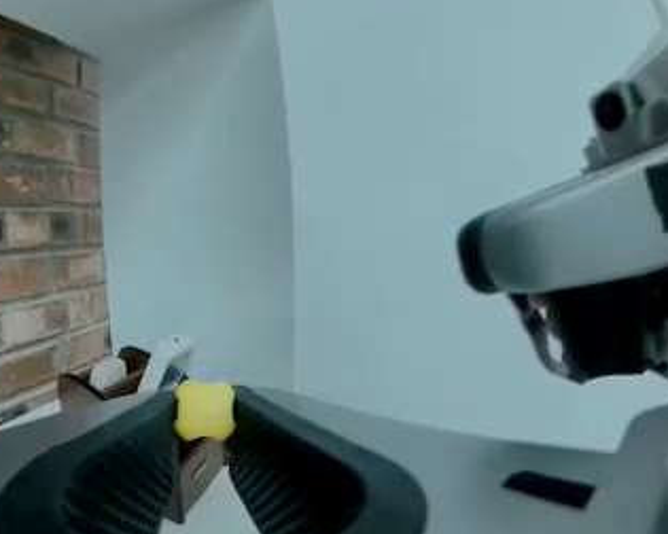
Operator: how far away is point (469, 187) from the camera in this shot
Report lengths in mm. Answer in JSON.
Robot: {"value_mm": 278}
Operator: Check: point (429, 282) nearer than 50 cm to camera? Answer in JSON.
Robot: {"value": true}
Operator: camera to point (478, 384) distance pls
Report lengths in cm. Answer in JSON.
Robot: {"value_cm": 29.9}
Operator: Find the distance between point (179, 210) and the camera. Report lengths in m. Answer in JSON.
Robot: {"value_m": 0.298}
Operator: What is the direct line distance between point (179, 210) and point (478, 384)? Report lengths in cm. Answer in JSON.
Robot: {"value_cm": 33.3}
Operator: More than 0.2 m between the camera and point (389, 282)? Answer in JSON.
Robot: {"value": true}
